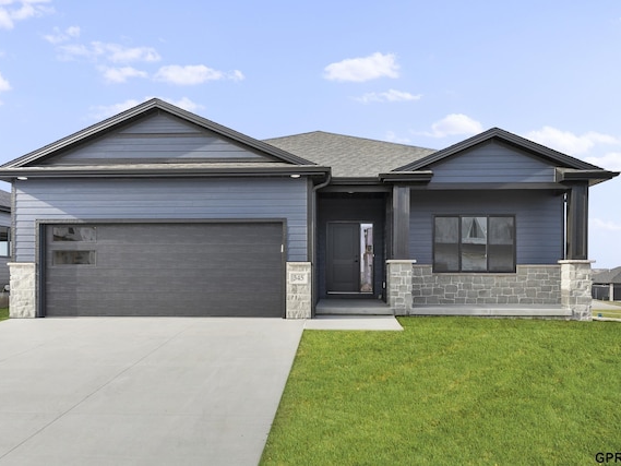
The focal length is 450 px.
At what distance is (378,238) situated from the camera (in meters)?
13.5

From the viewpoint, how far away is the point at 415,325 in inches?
380

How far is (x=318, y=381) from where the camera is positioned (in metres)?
5.72

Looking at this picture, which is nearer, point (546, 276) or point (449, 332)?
point (449, 332)

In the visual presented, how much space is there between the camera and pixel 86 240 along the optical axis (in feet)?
35.9

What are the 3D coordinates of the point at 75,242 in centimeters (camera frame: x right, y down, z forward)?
(-572, 24, 1095)

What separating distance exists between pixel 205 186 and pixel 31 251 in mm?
4577

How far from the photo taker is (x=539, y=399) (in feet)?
16.8

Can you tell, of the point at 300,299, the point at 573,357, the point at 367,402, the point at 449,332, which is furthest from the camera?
the point at 300,299

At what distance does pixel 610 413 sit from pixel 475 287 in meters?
7.43

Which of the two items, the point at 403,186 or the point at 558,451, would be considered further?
the point at 403,186

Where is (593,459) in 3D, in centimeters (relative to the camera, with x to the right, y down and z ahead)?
(233, 187, 374)

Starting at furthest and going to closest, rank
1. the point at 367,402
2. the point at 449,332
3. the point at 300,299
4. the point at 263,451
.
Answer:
the point at 300,299
the point at 449,332
the point at 367,402
the point at 263,451

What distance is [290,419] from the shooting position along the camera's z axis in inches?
177

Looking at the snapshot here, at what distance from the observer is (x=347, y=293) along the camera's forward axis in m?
13.6

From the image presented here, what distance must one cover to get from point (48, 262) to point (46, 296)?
0.83 meters

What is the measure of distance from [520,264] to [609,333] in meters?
3.18

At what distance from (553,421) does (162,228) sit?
29.3 feet

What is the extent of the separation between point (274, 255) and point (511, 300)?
21.4 feet

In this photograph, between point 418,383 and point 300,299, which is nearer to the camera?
point 418,383

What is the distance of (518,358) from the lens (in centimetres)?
694

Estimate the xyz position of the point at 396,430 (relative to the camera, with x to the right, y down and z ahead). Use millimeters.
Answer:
(797, 1827, 4179)

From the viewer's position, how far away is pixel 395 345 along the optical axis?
775cm
